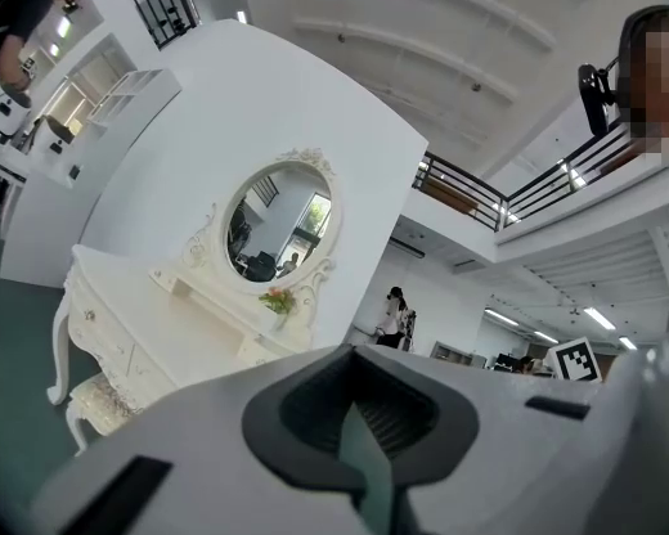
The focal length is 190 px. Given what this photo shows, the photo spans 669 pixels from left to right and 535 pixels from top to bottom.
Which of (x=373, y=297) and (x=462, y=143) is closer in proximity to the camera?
(x=373, y=297)

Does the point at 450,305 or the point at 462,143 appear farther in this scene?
the point at 462,143

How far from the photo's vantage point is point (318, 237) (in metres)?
0.82

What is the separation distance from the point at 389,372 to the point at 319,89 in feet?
4.98

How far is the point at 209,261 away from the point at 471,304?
14.320 ft

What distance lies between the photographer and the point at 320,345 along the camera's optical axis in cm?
75.0

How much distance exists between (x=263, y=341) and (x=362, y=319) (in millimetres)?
2970

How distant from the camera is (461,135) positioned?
390.0 centimetres

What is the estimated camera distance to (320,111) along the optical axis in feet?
3.08

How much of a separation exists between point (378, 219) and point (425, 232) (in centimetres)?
221.0

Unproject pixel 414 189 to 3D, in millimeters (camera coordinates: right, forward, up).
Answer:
(1195, 2601, 1167)

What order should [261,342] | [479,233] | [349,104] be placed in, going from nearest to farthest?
1. [261,342]
2. [349,104]
3. [479,233]

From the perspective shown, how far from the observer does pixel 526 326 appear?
3.69m

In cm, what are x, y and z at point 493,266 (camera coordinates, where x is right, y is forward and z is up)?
(247.4, 246.2, -2.5)

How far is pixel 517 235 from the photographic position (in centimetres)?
197.4

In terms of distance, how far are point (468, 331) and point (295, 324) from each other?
4015 millimetres

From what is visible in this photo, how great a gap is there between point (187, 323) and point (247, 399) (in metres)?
0.68

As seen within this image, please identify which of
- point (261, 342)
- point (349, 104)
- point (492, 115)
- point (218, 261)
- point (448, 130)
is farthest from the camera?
point (448, 130)

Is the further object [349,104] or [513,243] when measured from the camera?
[513,243]

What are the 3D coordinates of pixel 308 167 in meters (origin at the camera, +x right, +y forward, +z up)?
(-0.131, 0.847, 0.470)

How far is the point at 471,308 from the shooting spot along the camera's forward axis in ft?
11.21

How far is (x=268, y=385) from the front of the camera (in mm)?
70

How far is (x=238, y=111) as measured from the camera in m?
0.95
